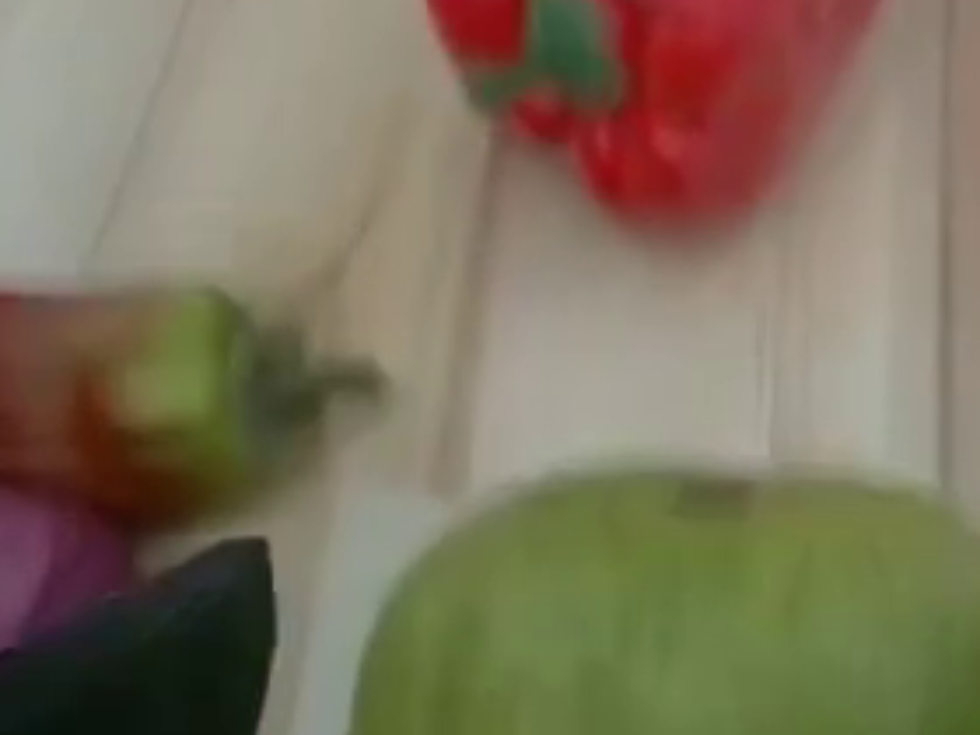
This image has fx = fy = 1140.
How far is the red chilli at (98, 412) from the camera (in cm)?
17.9
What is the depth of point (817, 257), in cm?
19.5
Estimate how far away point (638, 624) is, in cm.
11.7
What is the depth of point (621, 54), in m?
0.163
